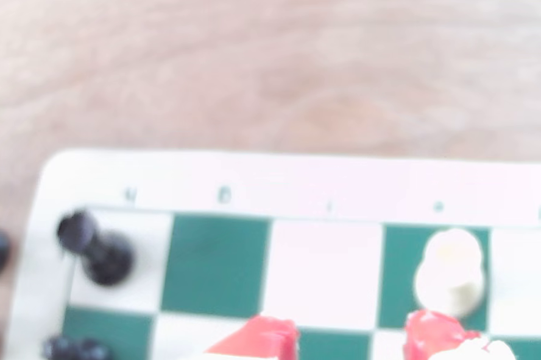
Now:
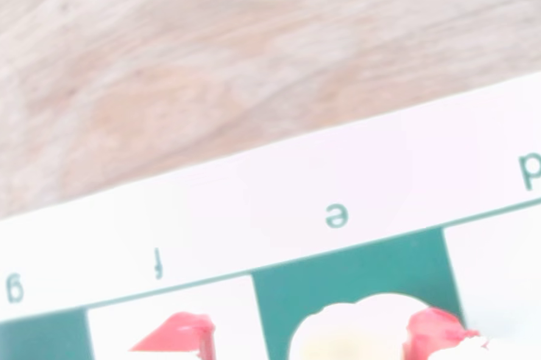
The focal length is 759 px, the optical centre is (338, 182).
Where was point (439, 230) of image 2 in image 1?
[489, 230]
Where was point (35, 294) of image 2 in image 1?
[239, 201]
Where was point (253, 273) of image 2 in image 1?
[384, 224]
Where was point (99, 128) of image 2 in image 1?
[310, 121]
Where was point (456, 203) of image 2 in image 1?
[501, 217]
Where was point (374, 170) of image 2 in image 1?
[464, 190]
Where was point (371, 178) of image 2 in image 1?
[461, 193]
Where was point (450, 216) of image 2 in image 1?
[496, 224]
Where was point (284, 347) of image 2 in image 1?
[391, 266]
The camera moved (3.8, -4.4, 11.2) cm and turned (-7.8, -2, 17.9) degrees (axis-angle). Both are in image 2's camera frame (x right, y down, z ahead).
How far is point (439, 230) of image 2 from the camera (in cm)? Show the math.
In image 1: (489, 230)
Lens distortion: small
Corrected for the turn = (489, 230) rotated by (7.8, 2, -17.9) degrees = (509, 75)
Disparity in y = 75 - 230 = -155 px
Pixels from centre = 75 - 182 = -107 px
Depth = (focal length * move down - pixels from centre * move ahead) / disparity = (759 * (-4.4) - (-107) * 11.2) / (-155) = (-3339.6 - (-1198.4)) / (-155) = -2141.2 / (-155) = 13.8 cm
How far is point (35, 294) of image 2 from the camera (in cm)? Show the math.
In image 1: (239, 201)
Lens distortion: too large to triangulate
Estimated depth ~ 15.0 cm
